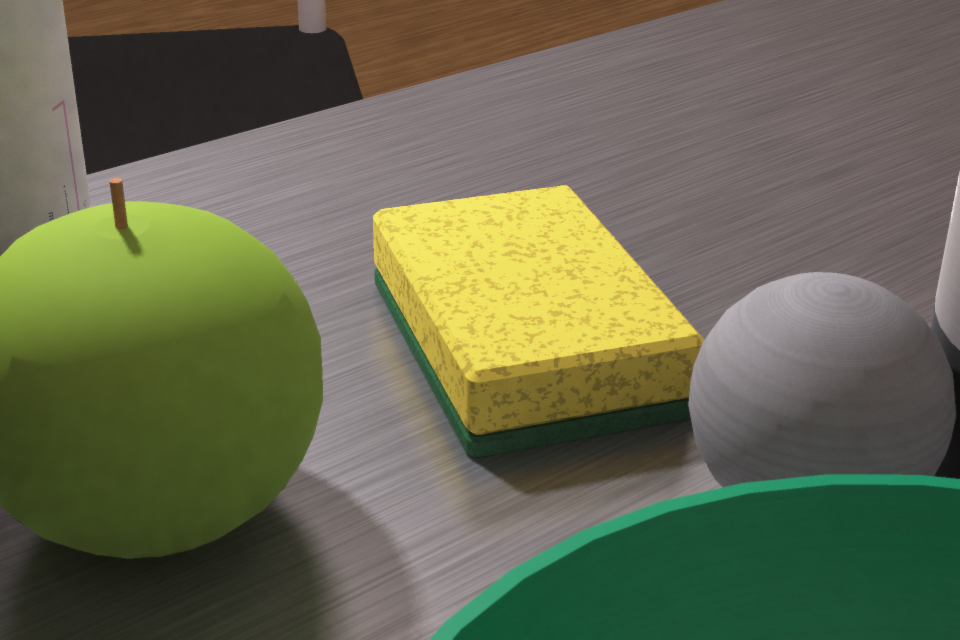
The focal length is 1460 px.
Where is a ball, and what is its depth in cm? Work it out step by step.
Pixel: (821, 384)
Opposite edges: (690, 383), (950, 369)
Size in the image = sqrt((950 - 690)^2 + (383 - 369)^2) = 260 px
Real size ≈ 5.4 cm
Depth = focal length * real size / size in the image = 1460 * 5.4 / 260 = 30.3 cm
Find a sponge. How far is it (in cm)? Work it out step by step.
Pixel: (532, 320)
Opposite edges: (405, 338), (661, 291)
Size in the image = sqrt((661 - 405)^2 + (338 - 291)^2) = 260 px
Real size ≈ 6.9 cm
Depth = focal length * real size / size in the image = 1460 * 6.9 / 260 = 38.7 cm
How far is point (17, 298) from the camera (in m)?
0.282
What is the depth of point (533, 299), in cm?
36.7
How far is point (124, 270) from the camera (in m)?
0.282
